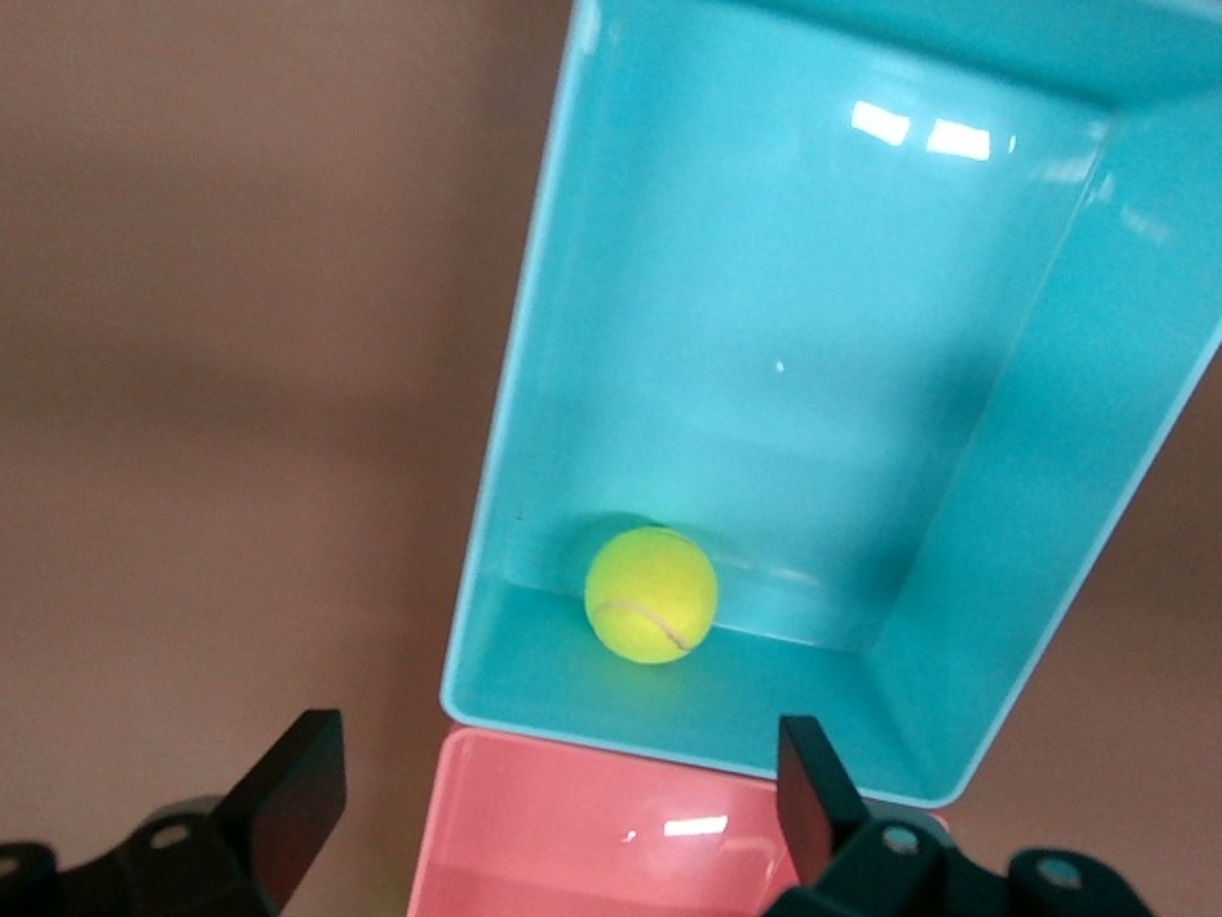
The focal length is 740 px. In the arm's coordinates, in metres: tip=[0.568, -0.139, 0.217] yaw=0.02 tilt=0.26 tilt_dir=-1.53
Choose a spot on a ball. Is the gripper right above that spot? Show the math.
Ball: pixel (653, 597)
Going straight down, the gripper lands at: (585, 417)
Gap right in the picture ≈ 0.031 m
Gap up in the picture ≈ -0.070 m
Picture right, in the arm's axes = (cos(yaw), sin(yaw)) = (cos(0.02), sin(0.02)) = (1.000, 0.020)
Picture up, in the arm's axes = (-sin(yaw), cos(yaw)) = (-0.020, 1.000)
Move = gap right * picture right + gap up * picture up = 0.031 * (1.000, 0.020) + (-0.070) * (-0.020, 1.000) = (0.032, -0.069) m
Target = tip + move = (0.568, -0.139) + (0.032, -0.069) = (0.600, -0.208) m
Distance to move = sqrt(0.032^2 + (-0.069)^2) = 0.076 m
Lined up (within 0.02 m)? 0.076 >= 0.02, so no
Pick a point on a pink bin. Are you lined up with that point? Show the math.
Pink bin: pixel (611, 860)
Going straight down, the gripper lands at: (585, 417)
Gap right in the picture ≈ 0.009 m
Gap up in the picture ≈ -0.308 m
Picture right, in the arm's axes = (cos(yaw), sin(yaw)) = (cos(0.02), sin(0.02)) = (1.000, 0.020)
Picture up, in the arm's axes = (-sin(yaw), cos(yaw)) = (-0.020, 1.000)
Move = gap right * picture right + gap up * picture up = 0.009 * (1.000, 0.020) + (-0.308) * (-0.020, 1.000) = (0.015, -0.308) m
Target = tip + move = (0.568, -0.139) + (0.015, -0.308) = (0.583, -0.447) m
Distance to move = sqrt(0.015^2 + (-0.308)^2) = 0.308 m
Lined up (within 0.02 m)? 0.308 >= 0.02, so no
